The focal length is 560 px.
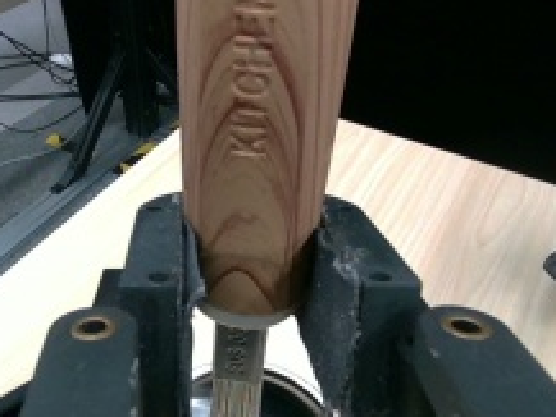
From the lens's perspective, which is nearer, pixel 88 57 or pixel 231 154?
pixel 231 154

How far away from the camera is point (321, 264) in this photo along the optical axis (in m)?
0.093

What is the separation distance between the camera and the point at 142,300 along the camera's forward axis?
75 mm

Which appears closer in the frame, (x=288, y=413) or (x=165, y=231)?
(x=165, y=231)

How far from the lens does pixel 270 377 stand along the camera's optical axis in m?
0.416

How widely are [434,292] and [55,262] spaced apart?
1.104 feet

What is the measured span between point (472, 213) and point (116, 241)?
0.350 meters

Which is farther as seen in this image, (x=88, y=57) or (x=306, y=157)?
(x=88, y=57)

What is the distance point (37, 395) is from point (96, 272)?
450 mm

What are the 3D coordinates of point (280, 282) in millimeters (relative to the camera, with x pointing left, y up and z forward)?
(0, -13, 97)

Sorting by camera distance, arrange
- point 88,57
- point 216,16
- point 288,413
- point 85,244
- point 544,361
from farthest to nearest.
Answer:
point 88,57, point 85,244, point 544,361, point 288,413, point 216,16

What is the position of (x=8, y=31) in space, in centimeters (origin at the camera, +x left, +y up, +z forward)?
(109.7, 72.3, 212.8)

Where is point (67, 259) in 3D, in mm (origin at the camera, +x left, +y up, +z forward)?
(194, -48, 493)

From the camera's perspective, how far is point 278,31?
0.251 ft

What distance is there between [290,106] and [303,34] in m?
0.010

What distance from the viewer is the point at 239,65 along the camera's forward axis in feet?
0.258

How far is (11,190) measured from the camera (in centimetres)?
151.4

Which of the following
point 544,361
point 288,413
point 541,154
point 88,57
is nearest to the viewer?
point 288,413

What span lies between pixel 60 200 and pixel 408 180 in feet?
3.778

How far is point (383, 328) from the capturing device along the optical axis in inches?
3.17

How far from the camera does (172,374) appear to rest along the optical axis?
77 mm

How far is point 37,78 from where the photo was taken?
197.7 centimetres
